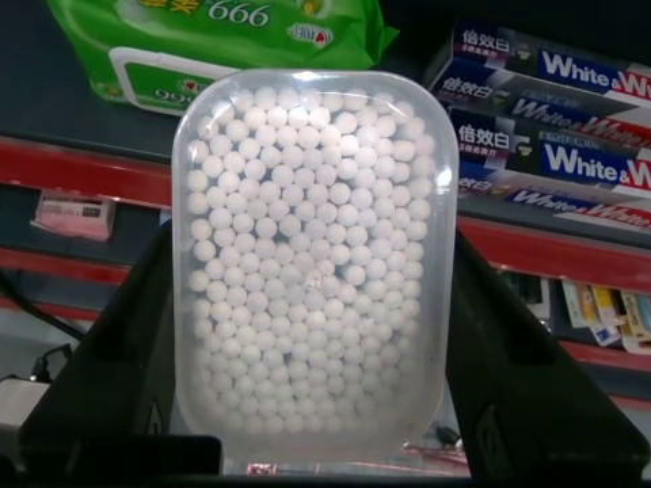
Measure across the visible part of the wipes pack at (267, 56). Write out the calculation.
Actual size ≈ 19.1 cm
Opposite edges: (79, 56), (379, 56)
Apparent size = 379 - 79 = 300 px
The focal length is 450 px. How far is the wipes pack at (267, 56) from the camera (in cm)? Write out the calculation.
Distance from the camera = focal length * actual size / apparent size = 450 * 19.1 / 300 = 28.6 cm
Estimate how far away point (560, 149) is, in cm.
31.4
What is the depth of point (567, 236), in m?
0.36
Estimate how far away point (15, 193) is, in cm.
74.4
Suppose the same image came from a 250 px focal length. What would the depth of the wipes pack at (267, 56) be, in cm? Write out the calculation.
Distance from the camera = focal length * actual size / apparent size = 250 * 19.1 / 300 = 15.9 cm
